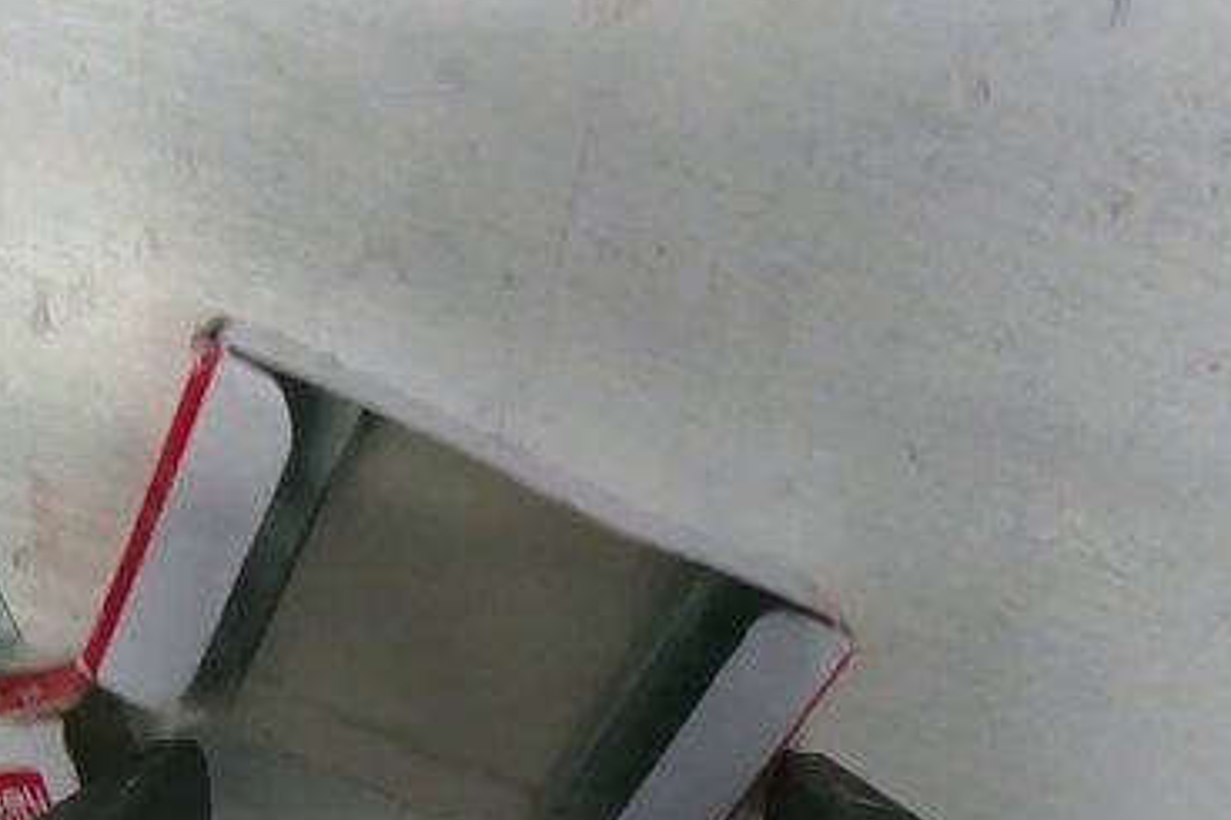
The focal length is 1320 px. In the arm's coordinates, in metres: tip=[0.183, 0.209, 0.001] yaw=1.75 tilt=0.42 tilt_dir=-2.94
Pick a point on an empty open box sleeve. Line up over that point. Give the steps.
Empty open box sleeve: pixel (469, 627)
Where the gripper would land: (486, 777)
Offset right in the picture ~ -0.002 m
Offset up in the picture ~ 0.020 m
Picture right, in the arm's axes = (cos(yaw), sin(yaw)) = (cos(1.75), sin(1.75)) = (-0.178, 0.984)
Picture up, in the arm's axes = (-sin(yaw), cos(yaw)) = (-0.984, -0.178)
Move = offset right * picture right + offset up * picture up = -0.002 * (-0.178, 0.984) + 0.020 * (-0.984, -0.178) = (-0.019, -0.006) m
Goal = tip + move = (0.183, 0.209) + (-0.019, -0.006) = (0.164, 0.203) m
Length of the move = sqrt((-0.019)**2 + (-0.006)**2) = 0.01992 m
Already lined up (within 0.02 m)? 0.01992 < 0.02, so yes
